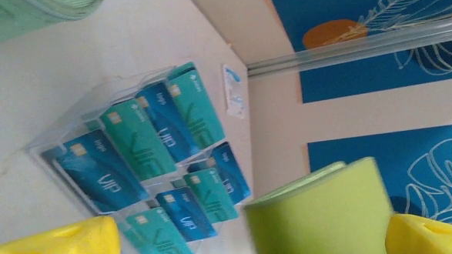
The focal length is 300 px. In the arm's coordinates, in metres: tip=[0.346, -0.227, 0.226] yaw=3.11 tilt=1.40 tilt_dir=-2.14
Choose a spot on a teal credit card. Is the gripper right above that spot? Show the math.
Teal credit card: pixel (204, 182)
Spot straight below the gripper: (251, 230)
Offset right in the picture ~ 0.192 m, after correcting for the viewing angle (in raw pixels, the point is left of the landing spot)
Offset up in the picture ~ 0.099 m
Picture right, in the arm's axes = (cos(yaw), sin(yaw)) = (cos(3.11), sin(3.11)) = (-1.000, 0.032)
Picture up, in the arm's axes = (-sin(yaw), cos(yaw)) = (-0.032, -1.000)
Move = offset right * picture right + offset up * picture up = 0.192 * (-1.000, 0.032) + 0.099 * (-0.032, -1.000) = (-0.195, -0.093) m
Goal = tip + move = (0.346, -0.227) + (-0.195, -0.093) = (0.151, -0.320) m
Length of the move = sqrt((-0.195)**2 + (-0.093)**2) = 0.216 m
Lined up (within 0.02 m)? 0.216 >= 0.02, so no
